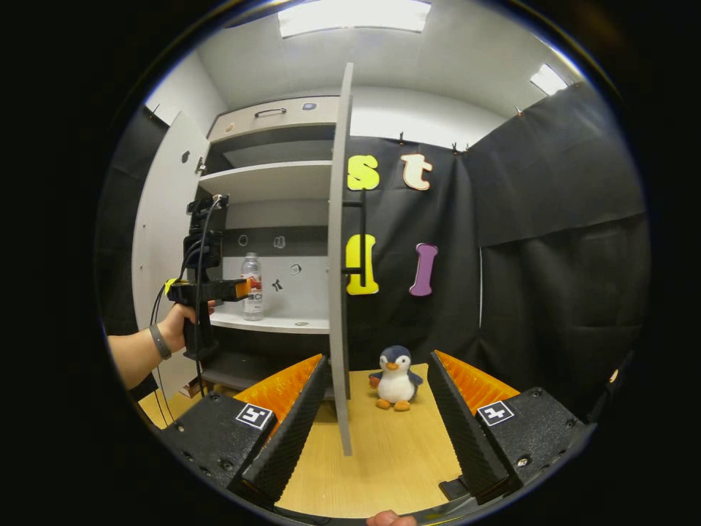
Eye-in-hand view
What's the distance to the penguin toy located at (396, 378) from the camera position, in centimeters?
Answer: From where the picture was taken, the penguin toy located at (396, 378) is about 52.5 cm away.
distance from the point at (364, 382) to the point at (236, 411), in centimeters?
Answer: The point at (236, 411) lies at a distance from the point at (364, 382) of about 74.8 cm.
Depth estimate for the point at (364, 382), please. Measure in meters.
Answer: Looking through the camera, the point at (364, 382) is about 0.678 m away.
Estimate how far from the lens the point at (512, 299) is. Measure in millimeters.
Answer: The point at (512, 299) has a depth from the camera of 815 mm.
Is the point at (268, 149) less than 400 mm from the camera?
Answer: Nope
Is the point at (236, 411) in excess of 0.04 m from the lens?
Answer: Yep
